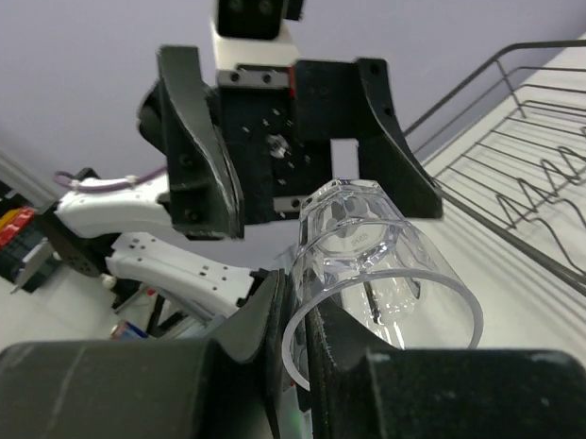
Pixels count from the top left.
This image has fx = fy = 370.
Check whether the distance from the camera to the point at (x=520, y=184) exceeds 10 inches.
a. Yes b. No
a. Yes

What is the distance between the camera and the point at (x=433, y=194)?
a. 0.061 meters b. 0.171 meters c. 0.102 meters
b. 0.171 meters

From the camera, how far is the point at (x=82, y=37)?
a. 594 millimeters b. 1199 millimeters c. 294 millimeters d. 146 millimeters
a. 594 millimeters

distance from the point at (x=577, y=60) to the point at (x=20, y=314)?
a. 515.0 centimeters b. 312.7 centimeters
b. 312.7 centimeters

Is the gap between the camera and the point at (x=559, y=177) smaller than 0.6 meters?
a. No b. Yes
b. Yes

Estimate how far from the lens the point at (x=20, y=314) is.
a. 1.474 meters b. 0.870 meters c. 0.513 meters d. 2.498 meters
d. 2.498 meters

